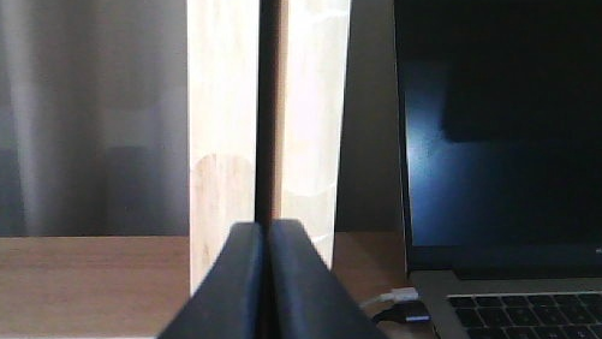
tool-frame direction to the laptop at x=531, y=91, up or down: down
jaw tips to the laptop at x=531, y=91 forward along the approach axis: 0.322 m
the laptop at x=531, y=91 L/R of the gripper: right
